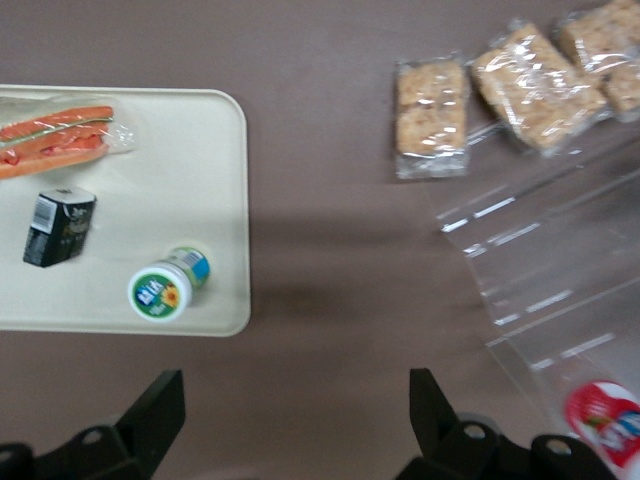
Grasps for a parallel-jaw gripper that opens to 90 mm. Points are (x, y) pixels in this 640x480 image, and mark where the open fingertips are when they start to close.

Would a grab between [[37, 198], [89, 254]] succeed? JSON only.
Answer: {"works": true}

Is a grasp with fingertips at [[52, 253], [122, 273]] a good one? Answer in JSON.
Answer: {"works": false, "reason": "finger_hits_object"}

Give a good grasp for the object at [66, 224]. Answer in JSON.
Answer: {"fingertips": [[27, 215], [99, 235]]}

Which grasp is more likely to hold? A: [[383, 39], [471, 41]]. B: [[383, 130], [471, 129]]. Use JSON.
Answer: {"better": "B", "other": "misses"}

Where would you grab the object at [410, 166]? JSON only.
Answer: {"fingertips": [[383, 98], [470, 128]]}

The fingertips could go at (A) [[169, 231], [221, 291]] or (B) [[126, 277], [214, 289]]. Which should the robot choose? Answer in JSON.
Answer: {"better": "B", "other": "slips"}

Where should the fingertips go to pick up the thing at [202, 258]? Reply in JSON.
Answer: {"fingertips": [[143, 255], [197, 311]]}

